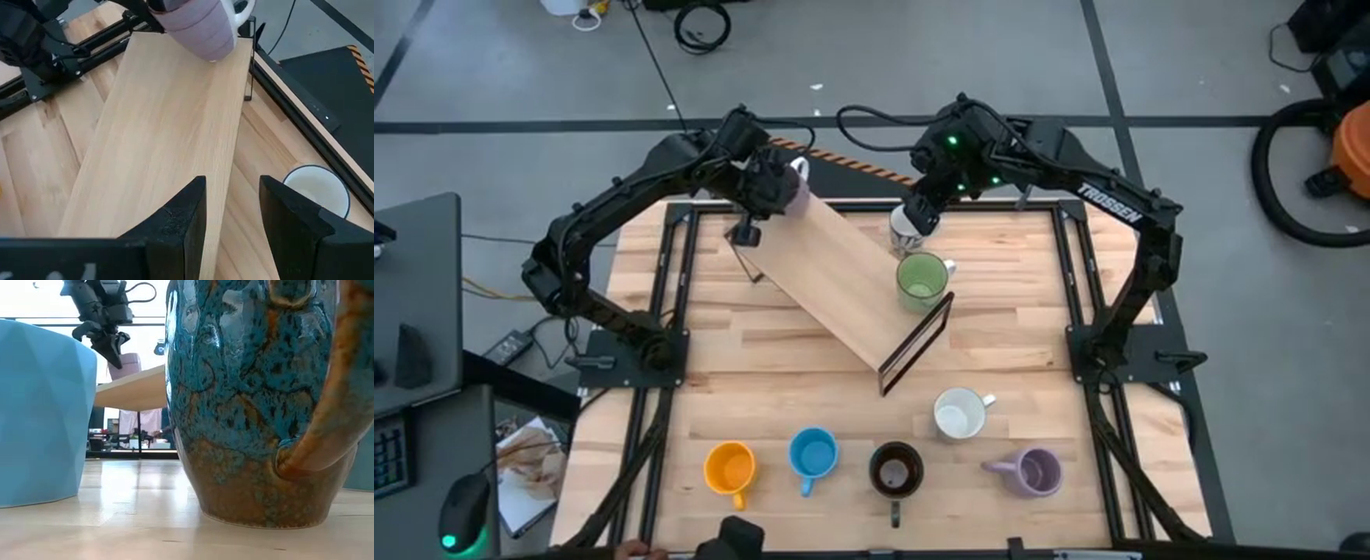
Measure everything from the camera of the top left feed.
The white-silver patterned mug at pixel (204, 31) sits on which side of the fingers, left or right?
I'd say left.
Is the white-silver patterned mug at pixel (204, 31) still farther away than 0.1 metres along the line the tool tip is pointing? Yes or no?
Yes.
